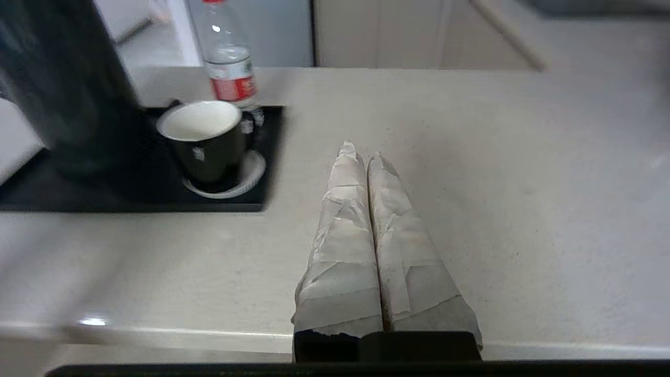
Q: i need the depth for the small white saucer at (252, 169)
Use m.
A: I'd estimate 0.467 m.
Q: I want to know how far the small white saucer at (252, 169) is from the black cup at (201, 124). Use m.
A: That's roughly 0.088 m.
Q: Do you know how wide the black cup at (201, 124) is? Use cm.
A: Best guess: 8.7 cm.
